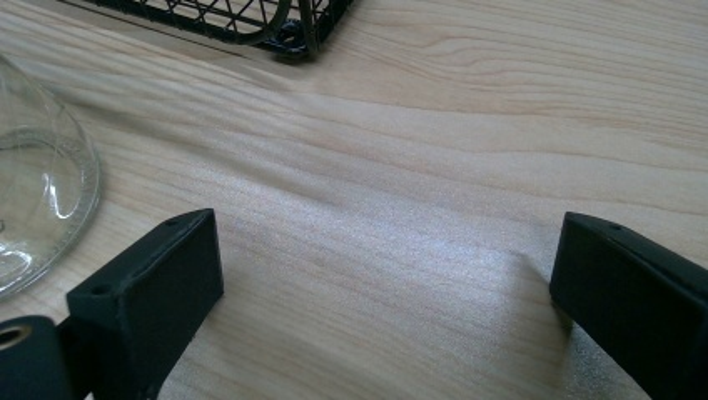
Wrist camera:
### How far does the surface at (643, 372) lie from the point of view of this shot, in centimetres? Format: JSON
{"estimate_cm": 6.2}

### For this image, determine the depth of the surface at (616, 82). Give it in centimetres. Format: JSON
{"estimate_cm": 13.2}

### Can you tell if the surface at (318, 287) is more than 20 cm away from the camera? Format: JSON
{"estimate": false}

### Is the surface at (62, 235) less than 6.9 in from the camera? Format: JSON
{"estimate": true}

